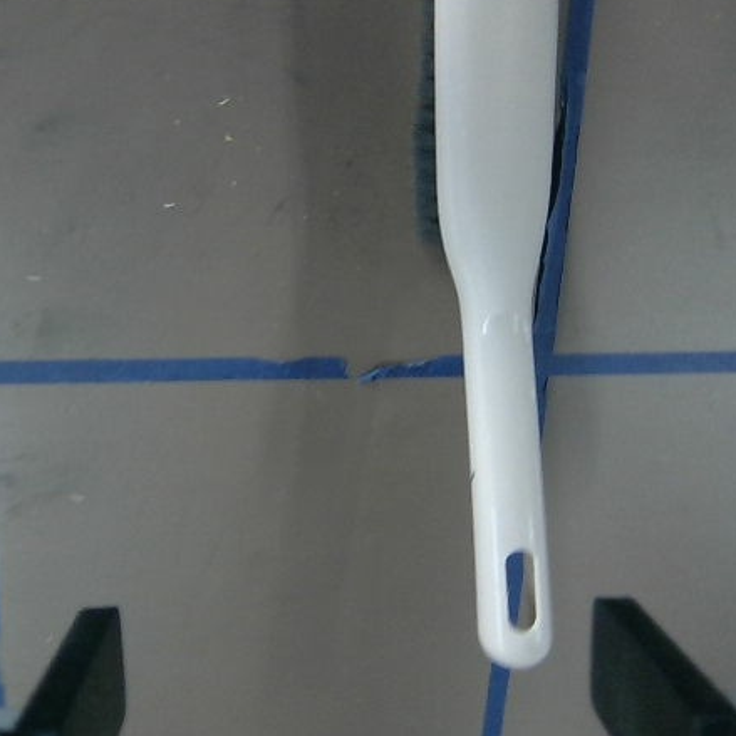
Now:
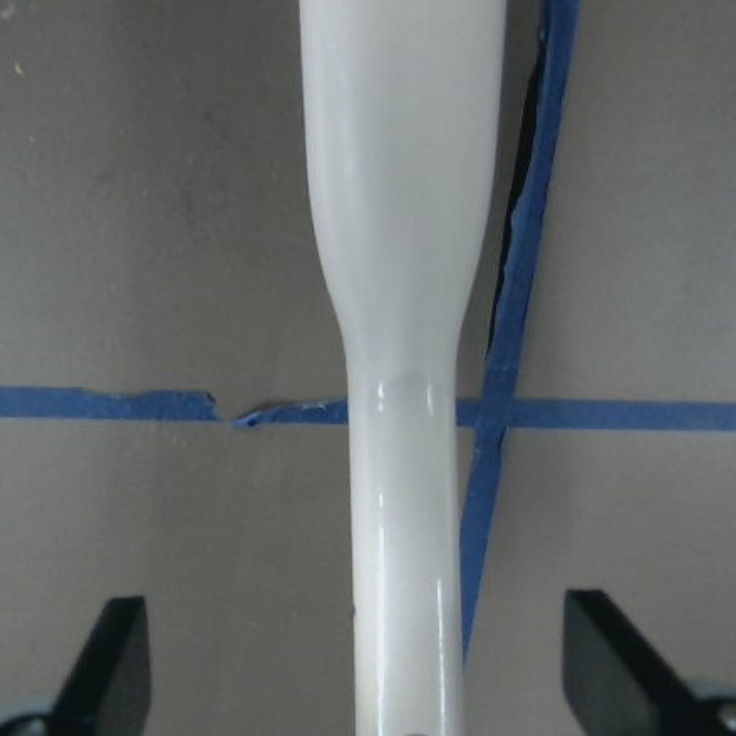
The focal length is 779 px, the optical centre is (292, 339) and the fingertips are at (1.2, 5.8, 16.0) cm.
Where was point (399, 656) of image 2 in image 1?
[505, 504]
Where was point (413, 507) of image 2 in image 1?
[511, 405]
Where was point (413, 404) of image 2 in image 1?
[508, 332]
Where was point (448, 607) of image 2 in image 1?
[534, 475]
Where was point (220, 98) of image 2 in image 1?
[357, 152]
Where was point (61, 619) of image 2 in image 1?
[231, 538]
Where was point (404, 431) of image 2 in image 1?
[504, 352]
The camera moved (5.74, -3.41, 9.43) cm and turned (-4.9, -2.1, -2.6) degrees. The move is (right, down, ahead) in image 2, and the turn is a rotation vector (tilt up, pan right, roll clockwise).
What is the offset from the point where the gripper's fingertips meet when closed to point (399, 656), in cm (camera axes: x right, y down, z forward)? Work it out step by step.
Same point in image 1: (505, 504)
Lens distortion: small
With the camera's turn undone = (505, 504) rotated by (4.9, 2.1, 2.6) degrees = (526, 447)
Parallax in y = 447 - 656 = -209 px
Pixels from centre = 447 - 339 = 108 px
Depth = (focal length · move down - pixels from centre · move ahead) / parallax = (779 · (-3.41) - 108 · 9.43) / (-209) = (-2656.39 - 1018.44) / (-209) = -3674.83 / (-209) = 17.6 cm
Right of the camera = (x - centre x) · depth / focal length = (399 - 292) · 17.6 / 779 = 2.4 cm
Down from the camera = (y - centre y) · depth / focal length = (656 - 339) · 17.6 / 779 = 7.2 cm
From the fingertips = (right, down, depth) - fingertips = (2.4, 7.2, 17.6) - (1.2, 5.8, 16.0) = (1.2, 1.4, 1.6) cm
Between the fingers? maybe
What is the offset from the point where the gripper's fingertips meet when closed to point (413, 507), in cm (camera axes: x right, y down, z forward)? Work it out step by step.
Same point in image 1: (511, 405)
Lens distortion: small
With the camera's turn undone = (511, 405) rotated by (4.9, 2.1, 2.6) degrees = (539, 349)
Parallax in y = 349 - 507 = -158 px
Pixels from centre = 349 - 339 = 10 px
Depth = (focal length · move down - pixels from centre · move ahead) / parallax = (779 · (-3.41) - 10 · 9.43) / (-158) = (-2656.39 - 94.3) / (-158) = -2750.69 / (-158) = 17.4 cm
Right of the camera = (x - centre x) · depth / focal length = (413 - 292) · 17.4 / 779 = 2.7 cm
Down from the camera = (y - centre y) · depth / focal length = (507 - 339) · 17.4 / 779 = 3.8 cm
From the fingertips = (right, down, depth) - fingertips = (2.7, 3.8, 17.4) - (1.2, 5.8, 16.0) = (1.5, -2.0, 1.4) cm
Between the fingers? no
